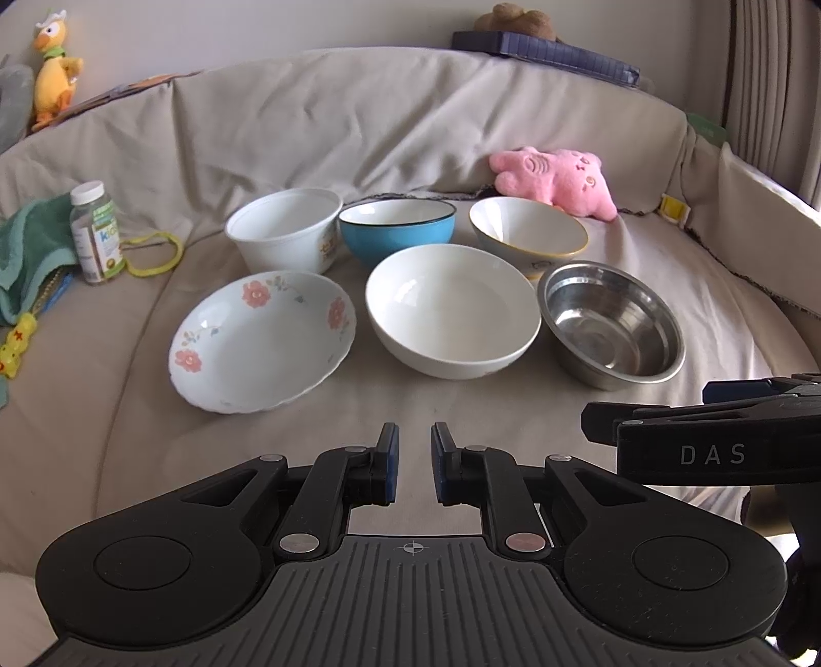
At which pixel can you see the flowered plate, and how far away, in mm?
(264,341), 378 millimetres

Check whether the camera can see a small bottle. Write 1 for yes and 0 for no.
1

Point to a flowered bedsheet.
no flowered bedsheet in view

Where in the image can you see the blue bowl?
(397,231)

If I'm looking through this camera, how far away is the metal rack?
not visible

